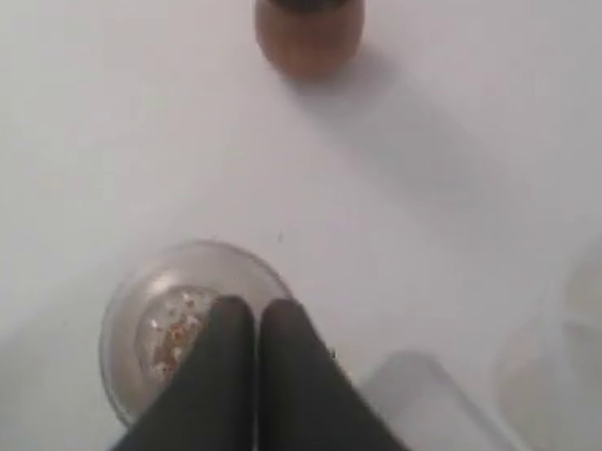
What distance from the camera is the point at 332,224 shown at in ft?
1.751

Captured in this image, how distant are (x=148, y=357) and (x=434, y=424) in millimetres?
224

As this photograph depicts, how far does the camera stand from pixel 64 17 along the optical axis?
1.912 feet

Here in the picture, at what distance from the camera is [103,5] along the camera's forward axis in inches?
23.15

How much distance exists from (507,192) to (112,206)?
0.859ft

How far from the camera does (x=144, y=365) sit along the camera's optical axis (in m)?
0.326

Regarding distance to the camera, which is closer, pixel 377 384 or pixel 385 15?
pixel 377 384

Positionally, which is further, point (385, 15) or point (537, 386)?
point (385, 15)

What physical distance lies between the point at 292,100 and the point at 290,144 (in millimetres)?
35

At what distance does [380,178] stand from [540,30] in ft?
0.558

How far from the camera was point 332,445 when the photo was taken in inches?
3.18

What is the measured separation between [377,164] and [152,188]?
0.501ft

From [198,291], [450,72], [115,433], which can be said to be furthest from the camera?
[450,72]

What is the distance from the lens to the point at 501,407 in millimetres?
490

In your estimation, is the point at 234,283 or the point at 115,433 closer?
the point at 234,283

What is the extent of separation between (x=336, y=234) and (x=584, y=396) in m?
0.174

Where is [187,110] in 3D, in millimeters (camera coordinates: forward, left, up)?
(559, 80, 81)

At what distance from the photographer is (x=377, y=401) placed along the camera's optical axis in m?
0.492

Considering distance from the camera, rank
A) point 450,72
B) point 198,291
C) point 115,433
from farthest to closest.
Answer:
point 450,72, point 115,433, point 198,291

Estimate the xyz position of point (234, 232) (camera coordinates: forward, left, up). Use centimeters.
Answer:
(52.9, 4.4, -0.5)

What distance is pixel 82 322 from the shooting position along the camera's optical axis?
499mm

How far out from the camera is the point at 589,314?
505mm

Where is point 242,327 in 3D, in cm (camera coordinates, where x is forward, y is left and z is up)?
(10.7, 0.8, -1.3)
